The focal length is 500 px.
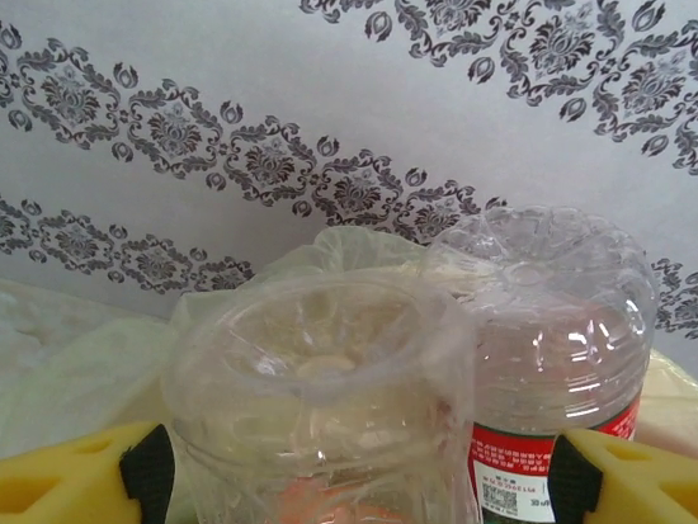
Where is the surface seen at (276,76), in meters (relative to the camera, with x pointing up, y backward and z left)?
(0.102, -0.275, 0.040)

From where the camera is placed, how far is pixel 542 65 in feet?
0.858

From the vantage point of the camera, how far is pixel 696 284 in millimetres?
380

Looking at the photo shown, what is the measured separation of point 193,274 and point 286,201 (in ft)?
0.380

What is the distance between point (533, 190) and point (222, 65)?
0.672 feet

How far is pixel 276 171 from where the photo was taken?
32.4 cm

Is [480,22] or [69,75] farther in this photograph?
[69,75]

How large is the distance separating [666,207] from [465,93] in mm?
166

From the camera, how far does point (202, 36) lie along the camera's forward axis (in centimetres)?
26.0

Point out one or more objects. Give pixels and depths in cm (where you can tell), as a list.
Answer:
- upturned clear bottle (321,390)
- red-labelled bottle (557,378): 12.0 cm

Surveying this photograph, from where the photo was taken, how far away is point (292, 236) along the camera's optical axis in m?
0.369

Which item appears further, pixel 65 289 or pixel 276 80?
pixel 65 289

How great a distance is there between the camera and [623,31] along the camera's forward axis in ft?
0.806

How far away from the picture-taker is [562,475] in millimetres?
87

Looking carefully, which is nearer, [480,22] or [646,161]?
[480,22]

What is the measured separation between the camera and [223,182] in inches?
13.09

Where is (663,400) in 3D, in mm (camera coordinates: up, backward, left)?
(-52, -185, -119)

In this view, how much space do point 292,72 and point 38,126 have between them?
164 mm
